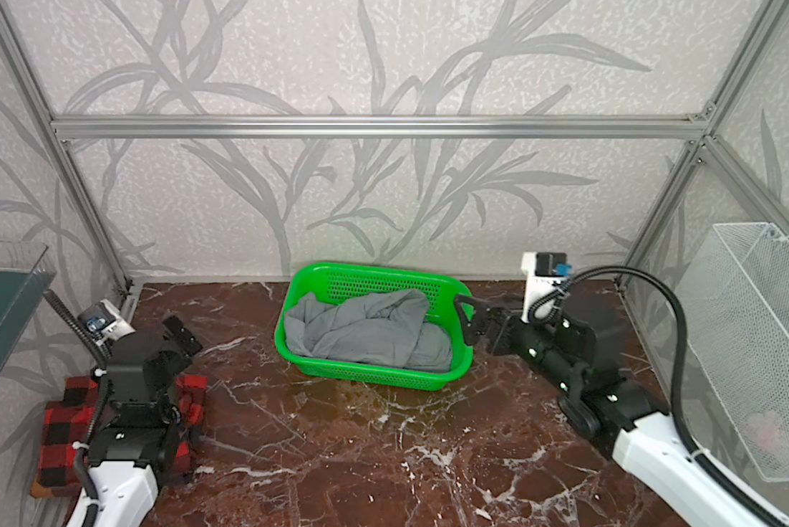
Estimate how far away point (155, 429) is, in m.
0.596
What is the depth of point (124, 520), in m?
0.510
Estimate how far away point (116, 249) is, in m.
1.206
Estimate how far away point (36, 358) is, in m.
0.968
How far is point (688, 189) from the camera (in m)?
1.057
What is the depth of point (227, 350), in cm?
112.8
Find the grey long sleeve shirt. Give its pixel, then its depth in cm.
(389, 328), 109.2 cm
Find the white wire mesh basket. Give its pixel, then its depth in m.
(778, 384), 0.817 m
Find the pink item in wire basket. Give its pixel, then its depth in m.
(763, 425), 0.760 m
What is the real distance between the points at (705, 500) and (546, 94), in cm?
75.2
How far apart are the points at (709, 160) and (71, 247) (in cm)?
125.7
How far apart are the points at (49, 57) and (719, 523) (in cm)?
112.4
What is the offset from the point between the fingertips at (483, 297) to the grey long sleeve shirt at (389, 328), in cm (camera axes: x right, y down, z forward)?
-11.8, 4.7, 31.2
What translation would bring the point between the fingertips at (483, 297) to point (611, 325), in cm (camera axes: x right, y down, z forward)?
8.5, 4.1, -21.2
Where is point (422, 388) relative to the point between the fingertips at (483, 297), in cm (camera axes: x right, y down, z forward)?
-5.5, 16.5, 25.8
